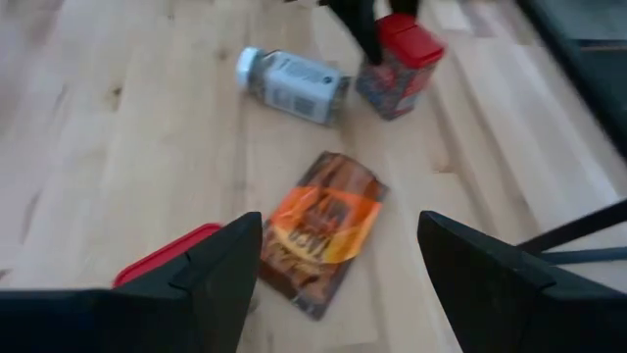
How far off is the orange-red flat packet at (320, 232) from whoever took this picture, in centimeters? 25.9 centimeters, roughly.
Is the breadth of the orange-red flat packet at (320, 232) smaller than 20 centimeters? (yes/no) yes
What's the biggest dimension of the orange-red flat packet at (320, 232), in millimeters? It's about 124 millimeters long.
